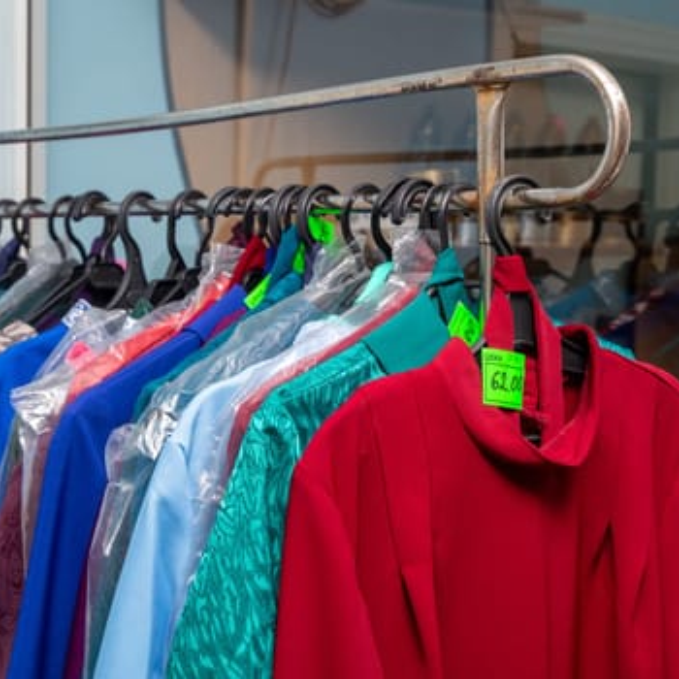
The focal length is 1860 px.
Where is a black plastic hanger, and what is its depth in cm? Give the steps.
Position in the image: (520, 299)
Opposite edges: (493, 187), (565, 373)
Apparent size = √((565 − 493)² + (373 − 187)²) = 199 px
True size ≈ 21.9 cm
Depth = focal length × true size / apparent size = 1860 × 21.9 / 199 = 204.7 cm
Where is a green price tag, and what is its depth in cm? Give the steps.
Position in the image: (503, 379)
Opposite edges: (501, 350), (507, 408)
Apparent size = √((507 − 501)² + (408 − 350)²) = 58 px
True size ≈ 6.3 cm
Depth = focal length × true size / apparent size = 1860 × 6.3 / 58 = 202.0 cm
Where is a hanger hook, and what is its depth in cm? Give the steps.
Position in the image: (130, 247)
Opposite edges: (129, 303), (134, 191)
Apparent size = √((134 − 129)² + (303 − 191)²) = 112 px
True size ≈ 15.2 cm
Depth = focal length × true size / apparent size = 1860 × 15.2 / 112 = 252.4 cm
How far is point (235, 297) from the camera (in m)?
2.32
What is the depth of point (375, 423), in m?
1.93
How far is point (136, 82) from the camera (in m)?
4.04
